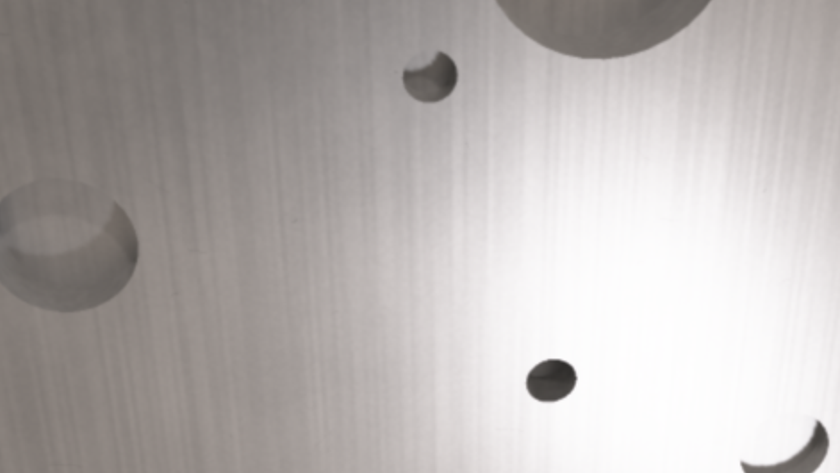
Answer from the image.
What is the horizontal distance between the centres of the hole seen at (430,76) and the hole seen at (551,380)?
approximately 52 mm
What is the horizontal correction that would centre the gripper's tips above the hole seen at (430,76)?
approximately 21 mm
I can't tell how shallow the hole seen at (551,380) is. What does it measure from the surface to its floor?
approximately 7 mm
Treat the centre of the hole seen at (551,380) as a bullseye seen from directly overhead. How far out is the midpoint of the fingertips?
approximately 41 mm
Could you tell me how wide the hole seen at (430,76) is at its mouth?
approximately 7 mm
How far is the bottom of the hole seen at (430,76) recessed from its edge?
approximately 4 mm
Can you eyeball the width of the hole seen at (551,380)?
approximately 8 mm
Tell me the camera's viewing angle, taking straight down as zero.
approximately 28 deg
